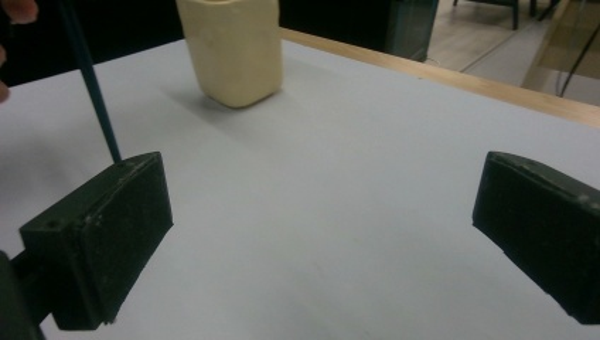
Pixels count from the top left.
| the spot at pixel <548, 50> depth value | 48.5 in |
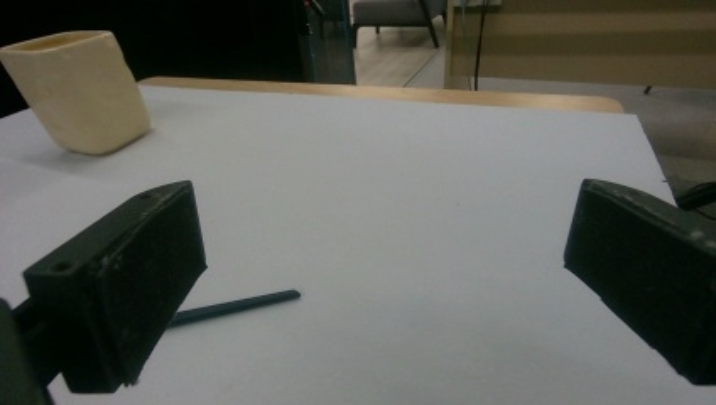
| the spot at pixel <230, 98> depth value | 20.3 in |
